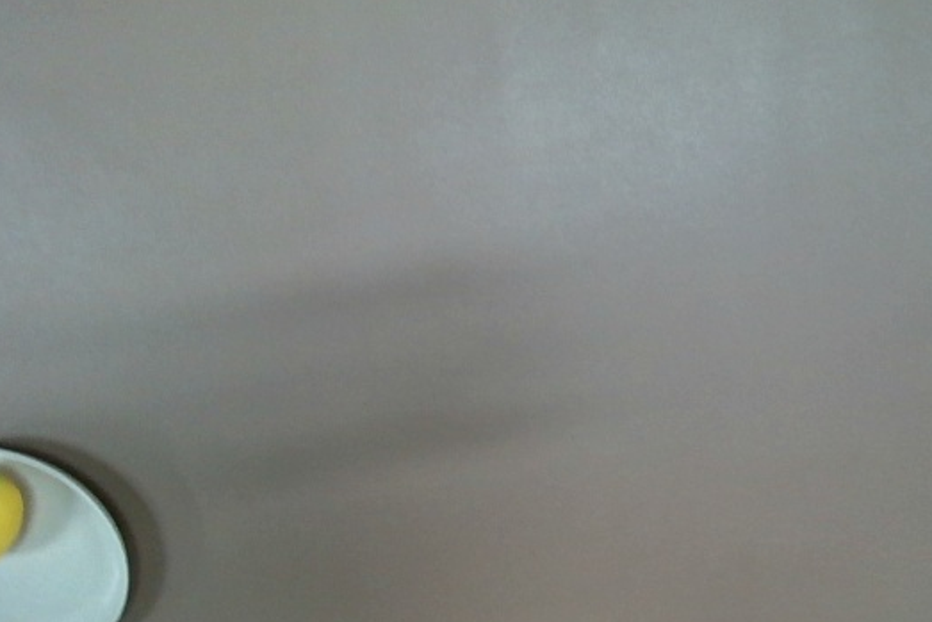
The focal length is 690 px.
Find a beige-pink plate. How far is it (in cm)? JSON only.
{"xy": [61, 613], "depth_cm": 58.7}
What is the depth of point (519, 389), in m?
0.56
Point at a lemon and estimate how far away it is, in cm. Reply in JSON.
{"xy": [0, 512], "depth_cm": 51.8}
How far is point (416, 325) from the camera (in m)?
0.54
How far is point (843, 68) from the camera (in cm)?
50.9
